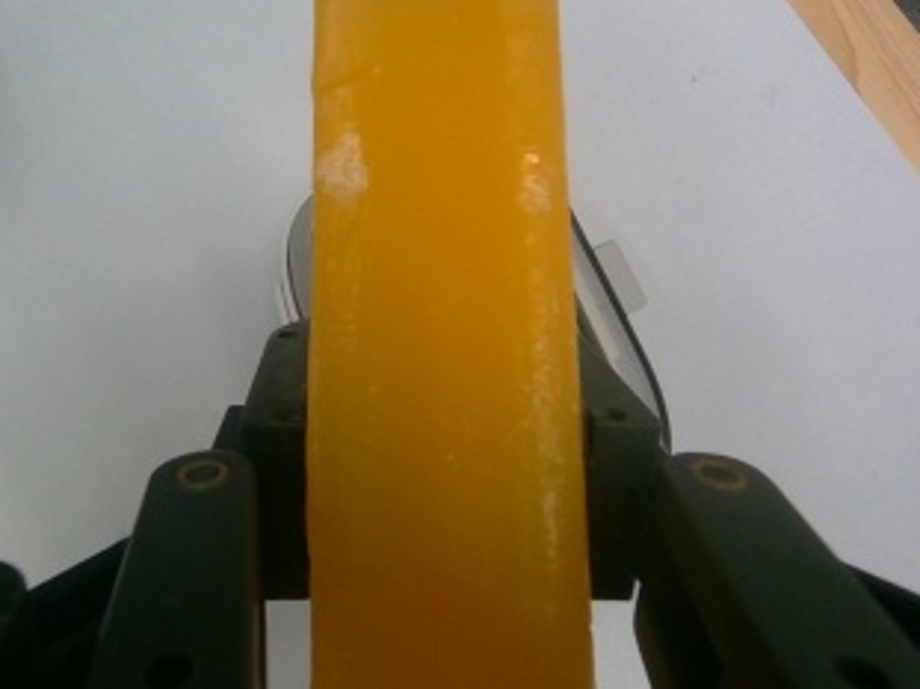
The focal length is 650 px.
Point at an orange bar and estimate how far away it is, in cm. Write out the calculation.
Pixel: (448, 468)
Endpoints: (316, 339), (573, 329)
Size in the image = √((573 - 316)² + (339 - 329)²) = 257 px
Actual size ≈ 2.9 cm
Distance from the camera = focal length × actual size / size in the image = 650 × 2.9 / 257 = 7.3 cm
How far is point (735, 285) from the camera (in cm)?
23.5
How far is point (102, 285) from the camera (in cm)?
23.6
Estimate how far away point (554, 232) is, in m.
0.07
